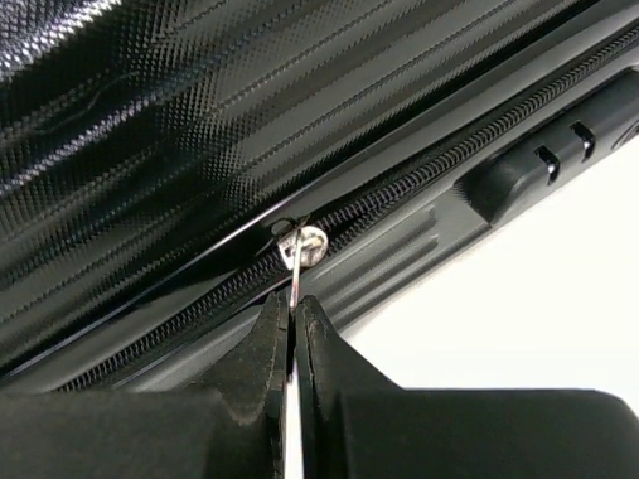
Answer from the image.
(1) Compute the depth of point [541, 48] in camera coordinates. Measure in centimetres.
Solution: Estimated at 14.2 centimetres.
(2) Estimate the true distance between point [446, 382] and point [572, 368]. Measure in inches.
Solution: About 2.1 inches.
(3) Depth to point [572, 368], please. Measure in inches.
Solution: 8.5 inches, roughly.
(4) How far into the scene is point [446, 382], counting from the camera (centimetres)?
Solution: 22.9 centimetres from the camera.
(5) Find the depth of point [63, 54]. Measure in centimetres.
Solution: Looks like 8.2 centimetres.
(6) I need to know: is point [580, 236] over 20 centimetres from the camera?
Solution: Yes.
